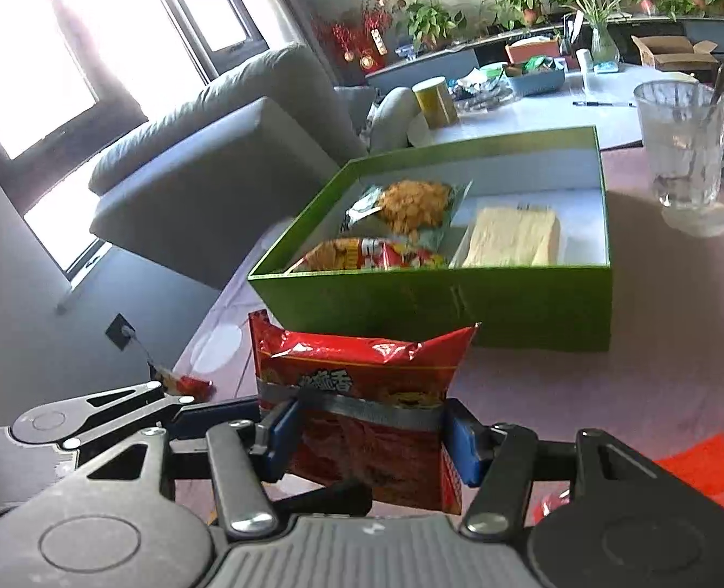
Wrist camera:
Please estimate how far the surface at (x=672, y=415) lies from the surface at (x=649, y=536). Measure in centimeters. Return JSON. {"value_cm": 17.9}
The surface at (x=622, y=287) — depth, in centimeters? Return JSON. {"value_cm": 24.5}
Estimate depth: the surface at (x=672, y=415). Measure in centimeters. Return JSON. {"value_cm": 16.5}
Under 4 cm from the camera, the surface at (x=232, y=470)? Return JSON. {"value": false}
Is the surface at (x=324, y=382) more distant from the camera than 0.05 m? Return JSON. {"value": true}
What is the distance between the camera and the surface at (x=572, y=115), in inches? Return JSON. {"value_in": 28.1}
